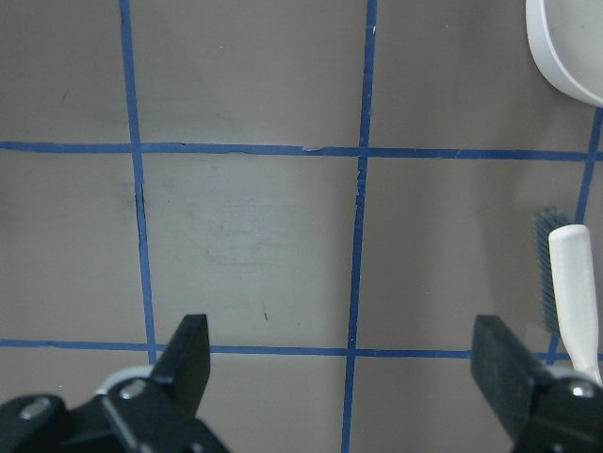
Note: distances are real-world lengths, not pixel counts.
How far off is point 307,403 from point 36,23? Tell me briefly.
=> Point 36,23 and point 307,403 are 50.2 cm apart.
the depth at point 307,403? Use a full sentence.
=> As far as I can tell, point 307,403 is 51.5 cm from the camera.
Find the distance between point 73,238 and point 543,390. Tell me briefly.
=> As the crow flies, point 73,238 to point 543,390 is 48.8 cm.
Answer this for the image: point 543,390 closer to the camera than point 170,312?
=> Yes
